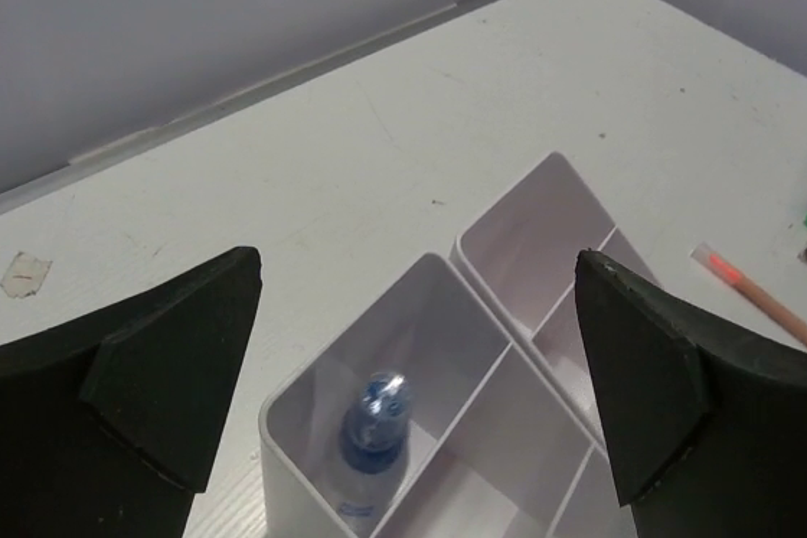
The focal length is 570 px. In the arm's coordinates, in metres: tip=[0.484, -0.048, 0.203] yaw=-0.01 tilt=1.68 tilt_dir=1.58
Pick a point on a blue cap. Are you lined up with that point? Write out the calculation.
Blue cap: at (376, 424)
Spot straight below the gripper: (340, 499)
Gap right in the image ≈ 0.000 m
Gap up in the image ≈ -0.017 m (measured parallel to the ground, though from here the point appears above the landing spot)
Image right, in the arm's axes = (cos(yaw), sin(yaw)) = (cos(-0.01), sin(-0.01)) = (1.000, -0.010)
Image up, in the arm's axes = (-sin(yaw), cos(yaw)) = (0.010, 1.000)
Move = gap right · image right + gap up · image up = 0.000 · (1.000, -0.010) + (-0.017) · (0.010, 1.000) = (0.000, -0.017) m
New position = tip + move = (0.484, -0.048) + (0.000, -0.017) = (0.484, -0.065) m
Length of the move = √(0.000² + (-0.017)²) = 0.017 m
Lined up (within 0.02 m)? 0.017 < 0.02, so yes
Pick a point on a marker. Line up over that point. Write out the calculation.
Marker: at (793, 323)
Spot straight below the gripper: (340, 499)
Gap right in the image ≈ 0.322 m
Gap up in the image ≈ 0.143 m
Image right, in the arm's axes = (cos(yaw), sin(yaw)) = (cos(-0.01), sin(-0.01)) = (1.000, -0.010)
Image up, in the arm's axes = (-sin(yaw), cos(yaw)) = (0.010, 1.000)
Move = gap right · image right + gap up · image up = 0.322 · (1.000, -0.010) + 0.143 · (0.010, 1.000) = (0.323, 0.140) m
New position = tip + move = (0.484, -0.048) + (0.323, 0.140) = (0.807, 0.092) m
Length of the move = √(0.323² + 0.140²) = 0.352 m
Lined up already (within 0.02 m)? 0.352 ≥ 0.02, so no
